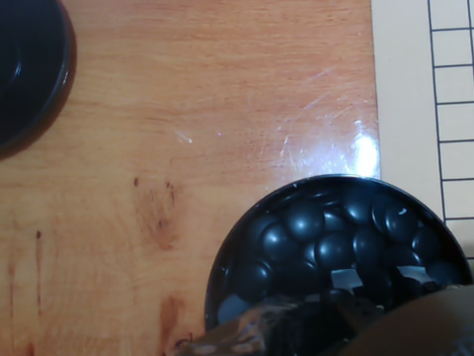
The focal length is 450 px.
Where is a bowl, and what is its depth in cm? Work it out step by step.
Location: (273, 246)
Edges: (216, 257), (450, 233)
Span in the image = sqrt((450 - 216)^2 + (257 - 233)^2) = 235 px
Real span: about 11.4 cm
Depth = focal length * real span / span in the image = 450 * 11.4 / 235 = 21.8 cm
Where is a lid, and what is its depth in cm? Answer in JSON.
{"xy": [13, 68], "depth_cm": 27.4}
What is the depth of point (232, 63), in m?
0.274
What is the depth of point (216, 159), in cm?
26.9
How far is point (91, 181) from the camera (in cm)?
27.1
